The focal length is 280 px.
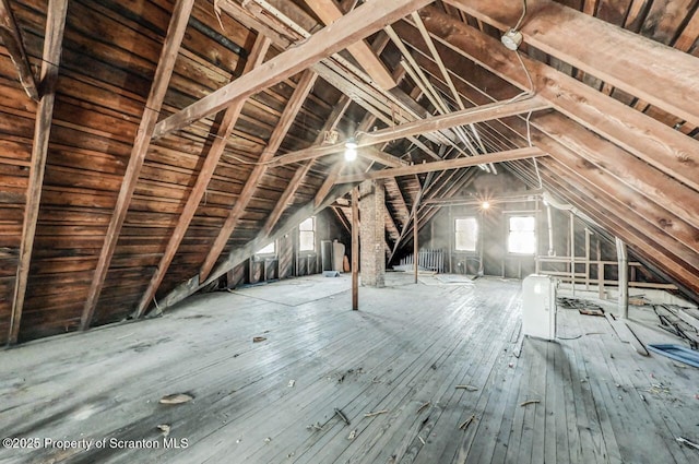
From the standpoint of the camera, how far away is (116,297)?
453 centimetres

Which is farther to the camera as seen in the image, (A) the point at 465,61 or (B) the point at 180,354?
(B) the point at 180,354

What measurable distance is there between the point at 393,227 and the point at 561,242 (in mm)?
5245

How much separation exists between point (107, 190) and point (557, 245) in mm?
10838

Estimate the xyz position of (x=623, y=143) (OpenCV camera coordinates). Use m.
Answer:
(1.29, -0.42, 1.32)

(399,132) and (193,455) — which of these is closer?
(193,455)

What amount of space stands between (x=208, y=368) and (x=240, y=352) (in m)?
0.48

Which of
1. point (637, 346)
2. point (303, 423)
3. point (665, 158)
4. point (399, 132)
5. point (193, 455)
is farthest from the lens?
point (637, 346)

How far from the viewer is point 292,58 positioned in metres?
1.87

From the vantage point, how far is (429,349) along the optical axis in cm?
371

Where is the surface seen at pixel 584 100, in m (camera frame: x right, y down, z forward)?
(1.16, -0.65, 1.39)

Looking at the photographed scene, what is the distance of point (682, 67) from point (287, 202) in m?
4.96

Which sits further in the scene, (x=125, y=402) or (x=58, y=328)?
(x=58, y=328)

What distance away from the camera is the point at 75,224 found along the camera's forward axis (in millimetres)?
3330

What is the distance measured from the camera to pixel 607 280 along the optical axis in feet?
25.5

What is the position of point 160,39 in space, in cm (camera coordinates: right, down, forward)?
(-181, -184, 268)

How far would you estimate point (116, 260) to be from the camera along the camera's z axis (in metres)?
3.99

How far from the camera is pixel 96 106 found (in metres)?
2.72

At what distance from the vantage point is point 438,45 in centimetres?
233

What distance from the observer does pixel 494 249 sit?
10.0 m

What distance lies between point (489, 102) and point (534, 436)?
2.78 metres

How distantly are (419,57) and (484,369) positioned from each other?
3388mm

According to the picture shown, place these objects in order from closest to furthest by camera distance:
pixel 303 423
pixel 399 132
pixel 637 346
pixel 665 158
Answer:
pixel 665 158 < pixel 303 423 < pixel 399 132 < pixel 637 346
